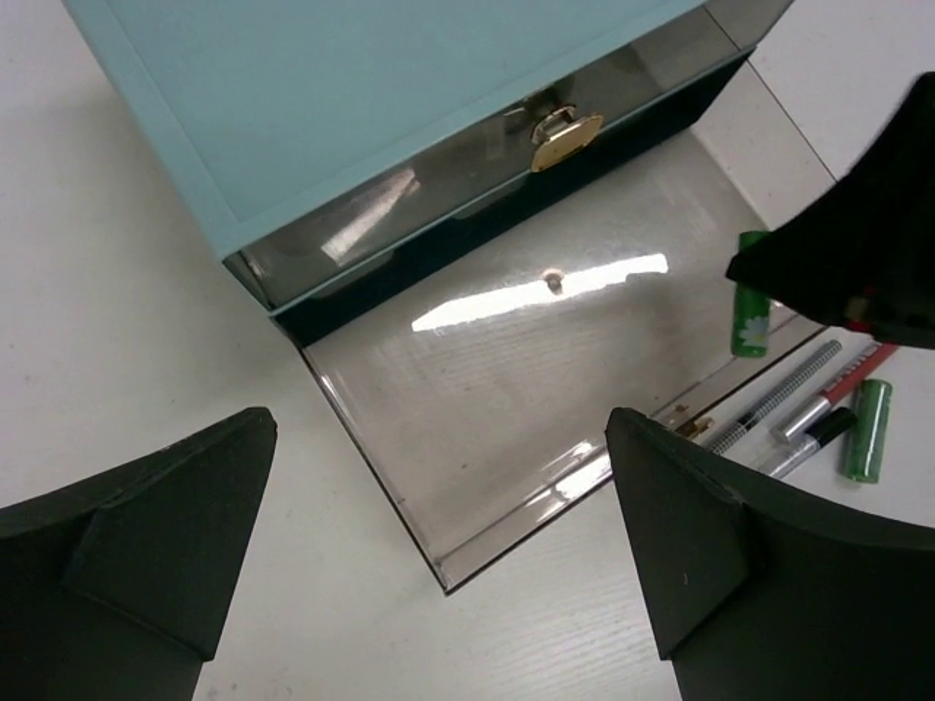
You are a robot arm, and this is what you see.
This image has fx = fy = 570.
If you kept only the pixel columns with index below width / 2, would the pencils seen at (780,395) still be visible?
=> no
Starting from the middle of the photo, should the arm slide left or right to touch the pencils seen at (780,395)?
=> right
